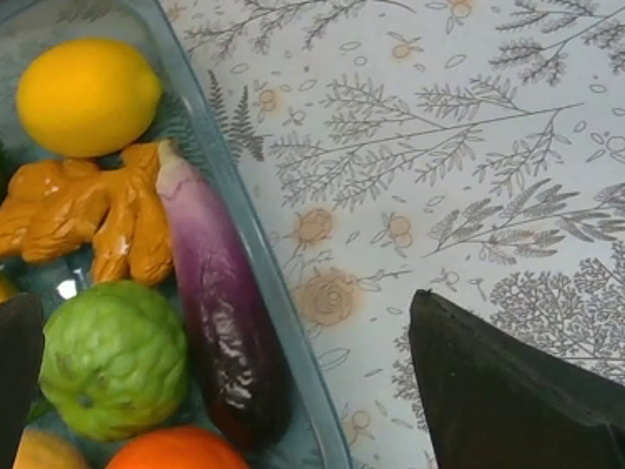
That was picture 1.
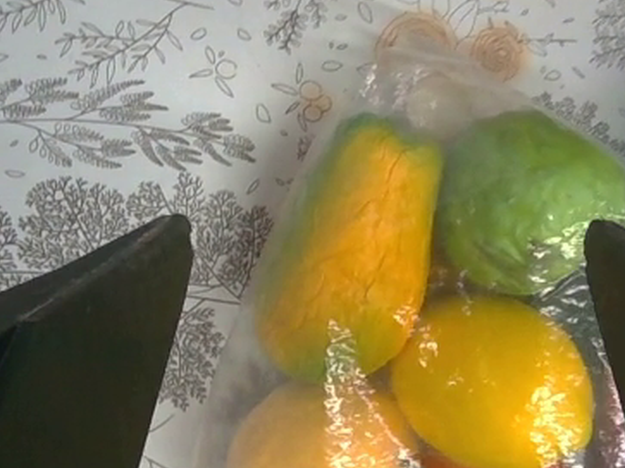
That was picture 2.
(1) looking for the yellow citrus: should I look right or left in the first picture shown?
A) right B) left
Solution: B) left
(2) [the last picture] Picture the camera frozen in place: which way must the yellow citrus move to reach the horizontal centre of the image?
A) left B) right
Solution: A) left
